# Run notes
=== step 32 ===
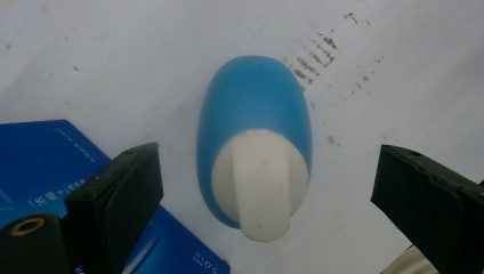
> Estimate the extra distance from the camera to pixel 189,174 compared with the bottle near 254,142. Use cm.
It's 19.3 cm deeper.
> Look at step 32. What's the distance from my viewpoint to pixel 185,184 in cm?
Depth: 27.6 cm.
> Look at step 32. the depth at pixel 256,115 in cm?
It's about 9.3 cm away.
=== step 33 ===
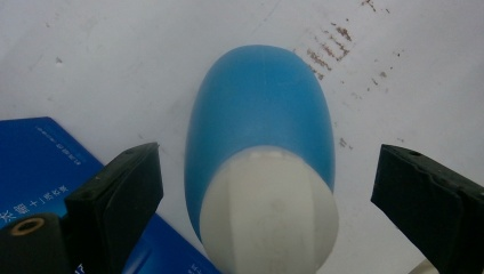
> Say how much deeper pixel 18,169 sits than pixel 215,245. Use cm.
Something like 11.6 cm.
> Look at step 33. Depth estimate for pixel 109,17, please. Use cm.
Its depth is about 22.6 cm.
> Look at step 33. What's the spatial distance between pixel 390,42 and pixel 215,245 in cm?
I'd say 25.6 cm.
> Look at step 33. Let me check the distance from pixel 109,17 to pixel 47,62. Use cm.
approx 7.3 cm
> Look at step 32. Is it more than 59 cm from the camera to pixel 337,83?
no
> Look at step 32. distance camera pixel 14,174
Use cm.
Around 16.6 cm.
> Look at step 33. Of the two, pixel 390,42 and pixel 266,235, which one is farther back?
Pixel 390,42 is deeper.
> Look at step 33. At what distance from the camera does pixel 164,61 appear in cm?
Approximately 23.2 cm.
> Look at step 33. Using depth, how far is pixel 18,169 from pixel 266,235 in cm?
~19.8 cm
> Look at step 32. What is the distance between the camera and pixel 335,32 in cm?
I'd estimate 25.8 cm.
